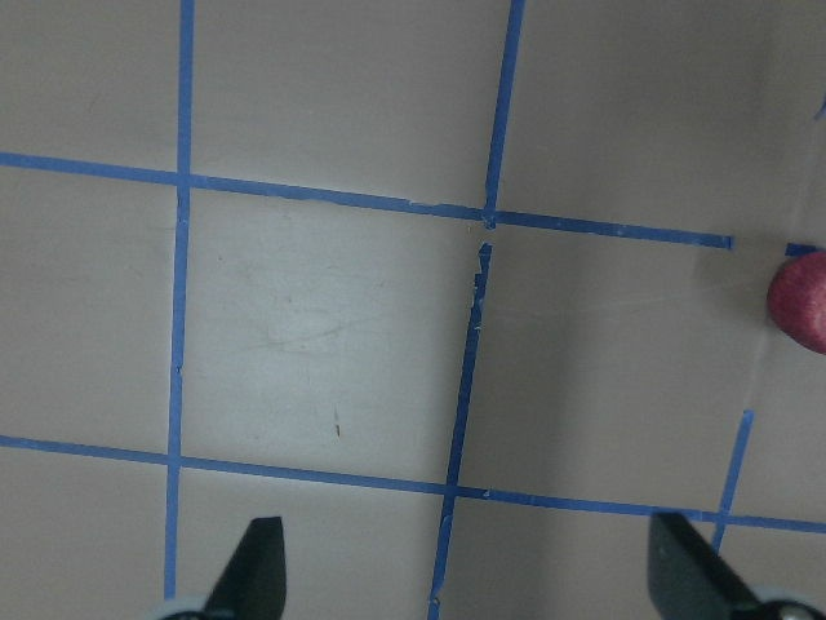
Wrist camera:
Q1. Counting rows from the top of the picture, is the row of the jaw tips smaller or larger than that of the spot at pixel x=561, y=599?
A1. smaller

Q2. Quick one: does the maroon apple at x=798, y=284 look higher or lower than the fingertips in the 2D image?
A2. higher

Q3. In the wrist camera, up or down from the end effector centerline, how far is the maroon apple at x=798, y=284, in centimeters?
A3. 4.6 up

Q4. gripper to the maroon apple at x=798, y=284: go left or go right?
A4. right

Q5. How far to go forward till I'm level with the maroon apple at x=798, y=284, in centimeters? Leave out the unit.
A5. 29.1

